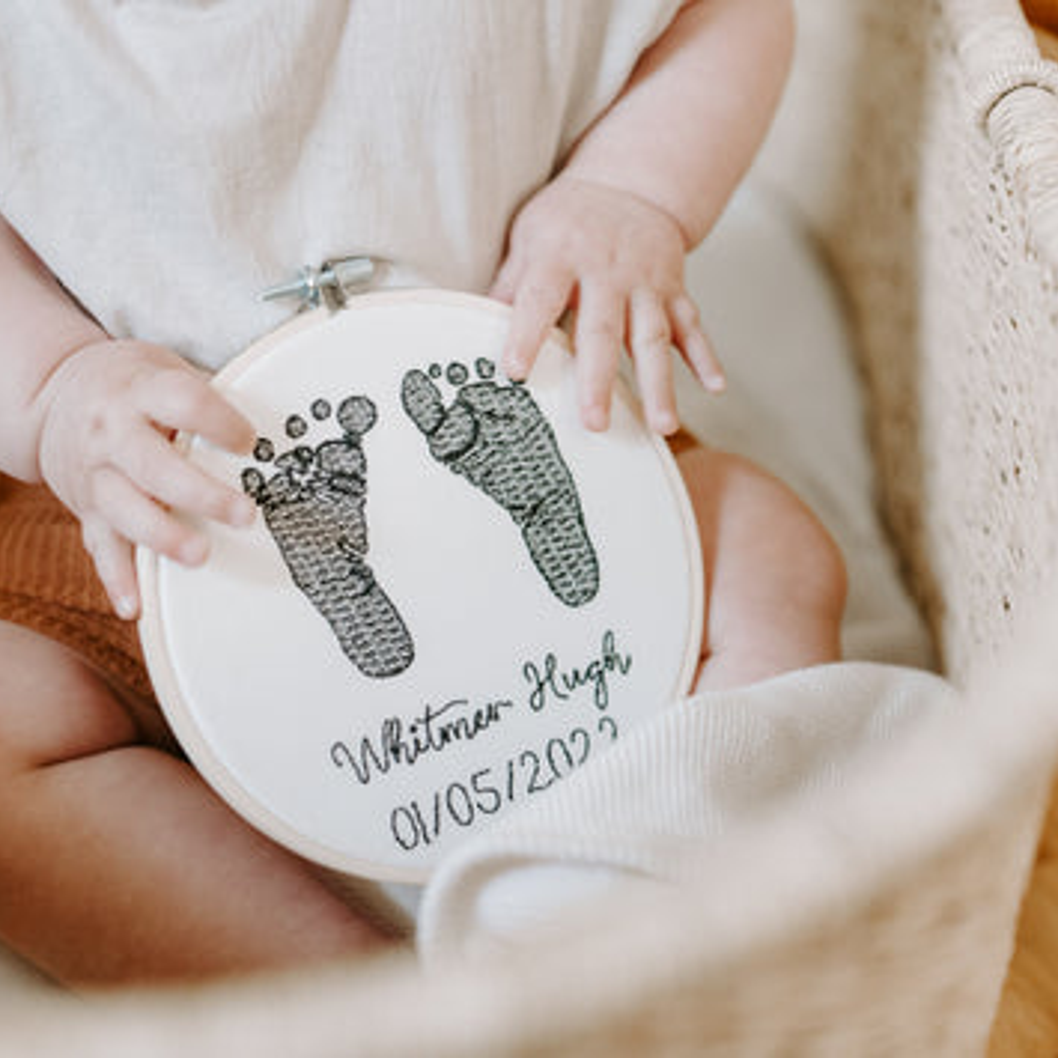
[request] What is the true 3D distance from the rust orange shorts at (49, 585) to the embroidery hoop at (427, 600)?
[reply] 11.7 centimeters
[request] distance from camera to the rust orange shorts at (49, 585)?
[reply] 66.1 centimeters
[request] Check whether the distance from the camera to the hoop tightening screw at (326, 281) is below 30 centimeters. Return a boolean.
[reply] false
